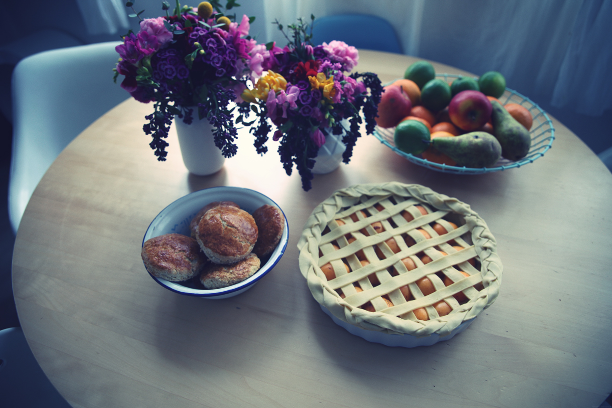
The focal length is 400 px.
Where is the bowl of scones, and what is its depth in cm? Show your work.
Pixel: (215, 241)
Endpoints: (143, 261), (286, 223)
Size in the image = sqrt((286 - 143)^2 + (261 - 223)^2) = 148 px
Physical size: about 19.7 cm
Distance = focal length * physical size / size in the image = 400 * 19.7 / 148 = 53.2 cm
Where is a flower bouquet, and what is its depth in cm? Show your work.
Pixel: (308, 98)
Endpoints: (300, 19), (310, 187)
Size in the image = sqrt((310 - 300)^2 + (187 - 19)^2) = 168 px
Physical size: about 25.0 cm
Distance = focal length * physical size / size in the image = 400 * 25.0 / 168 = 59.5 cm
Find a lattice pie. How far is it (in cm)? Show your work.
Pixel: (399, 259)
Endpoints: (300, 241), (500, 278)
Size in the image = sqrt((500 - 300)^2 + (278 - 241)^2) = 203 px
Physical size: about 28.6 cm
Distance = focal length * physical size / size in the image = 400 * 28.6 / 203 = 56.4 cm
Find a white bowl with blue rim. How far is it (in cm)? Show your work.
Pixel: (180, 226)
Endpoints: (149, 226), (285, 248)
Size in the image = sqrt((285 - 149)^2 + (248 - 226)^2) = 138 px
Physical size: about 20.4 cm
Distance = focal length * physical size / size in the image = 400 * 20.4 / 138 = 59.1 cm
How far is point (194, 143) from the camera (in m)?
0.677
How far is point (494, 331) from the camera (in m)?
0.525
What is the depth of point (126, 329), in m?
0.531
